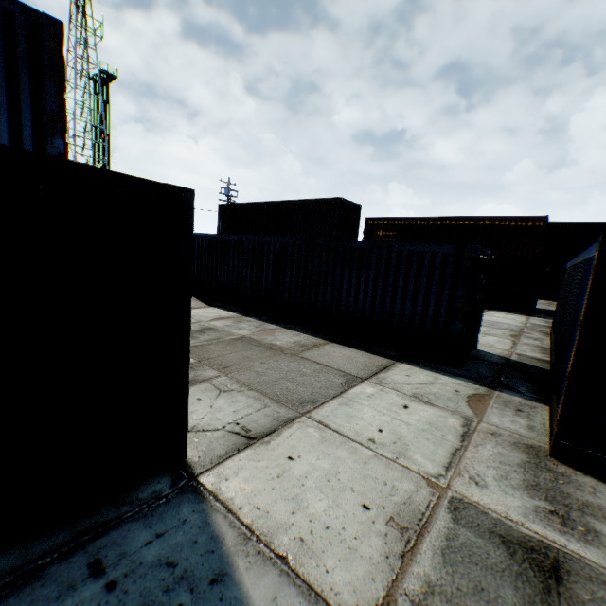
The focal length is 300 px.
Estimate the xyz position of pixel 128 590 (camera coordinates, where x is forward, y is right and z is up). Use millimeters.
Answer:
(2162, -1247, -2051)

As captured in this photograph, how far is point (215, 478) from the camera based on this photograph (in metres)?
3.27

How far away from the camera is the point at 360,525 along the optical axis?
9.38ft

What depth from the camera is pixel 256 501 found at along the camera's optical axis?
302cm

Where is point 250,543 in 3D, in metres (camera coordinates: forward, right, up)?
(2.58, -0.45, -2.05)

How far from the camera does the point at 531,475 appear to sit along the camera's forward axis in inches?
148

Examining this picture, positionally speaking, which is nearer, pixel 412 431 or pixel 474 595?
pixel 474 595

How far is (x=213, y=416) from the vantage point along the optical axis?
4473mm

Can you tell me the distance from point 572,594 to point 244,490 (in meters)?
2.87

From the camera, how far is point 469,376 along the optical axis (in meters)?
7.05

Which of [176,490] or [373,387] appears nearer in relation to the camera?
[176,490]

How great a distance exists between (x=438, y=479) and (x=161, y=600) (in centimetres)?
296

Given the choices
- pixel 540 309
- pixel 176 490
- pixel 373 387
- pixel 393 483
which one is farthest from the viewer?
pixel 540 309

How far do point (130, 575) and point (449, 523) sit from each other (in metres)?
2.81

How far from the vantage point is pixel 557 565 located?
2627 millimetres

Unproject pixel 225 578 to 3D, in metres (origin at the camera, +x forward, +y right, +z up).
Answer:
(2.30, -0.59, -2.09)

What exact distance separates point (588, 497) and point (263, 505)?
12.2 feet

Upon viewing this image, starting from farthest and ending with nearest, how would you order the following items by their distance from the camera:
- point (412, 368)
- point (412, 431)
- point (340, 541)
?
point (412, 368)
point (412, 431)
point (340, 541)

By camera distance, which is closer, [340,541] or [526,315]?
[340,541]

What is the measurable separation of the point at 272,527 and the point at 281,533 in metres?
0.10

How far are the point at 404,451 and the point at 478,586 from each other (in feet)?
5.46

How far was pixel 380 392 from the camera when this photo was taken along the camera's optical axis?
577 cm

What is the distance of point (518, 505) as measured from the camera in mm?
3275
